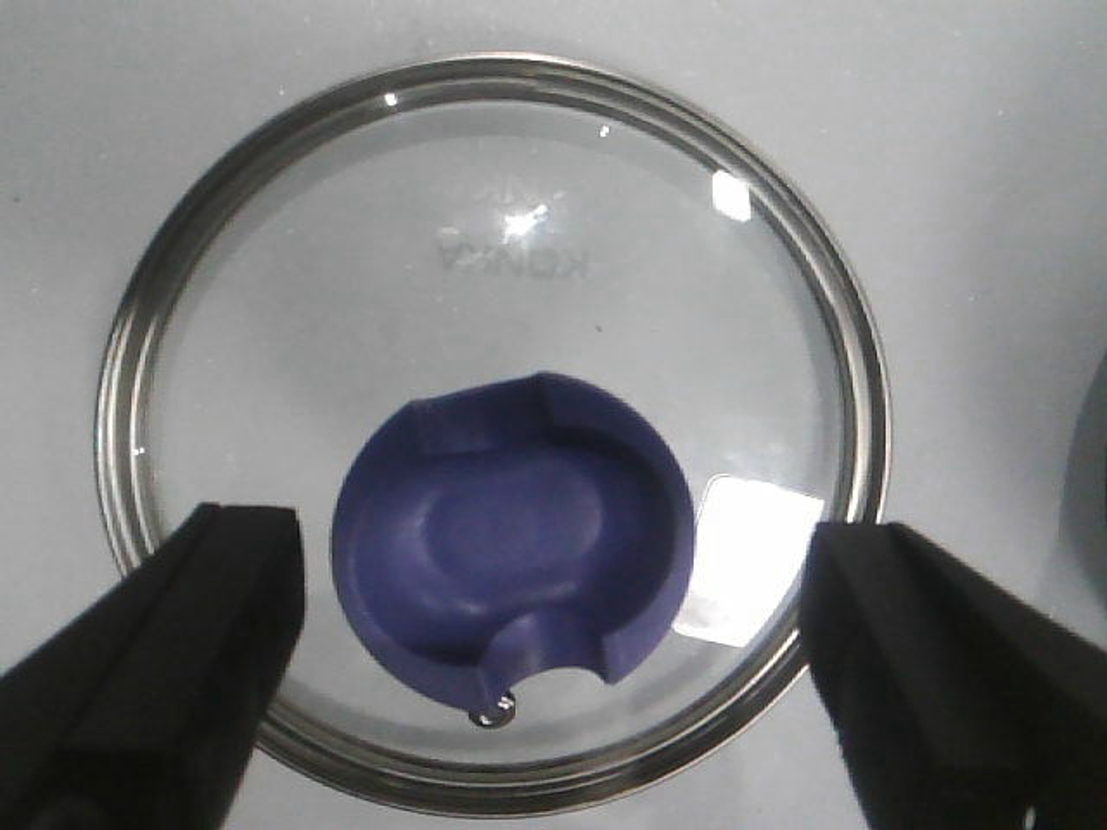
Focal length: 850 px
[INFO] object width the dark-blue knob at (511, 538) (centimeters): 6.2
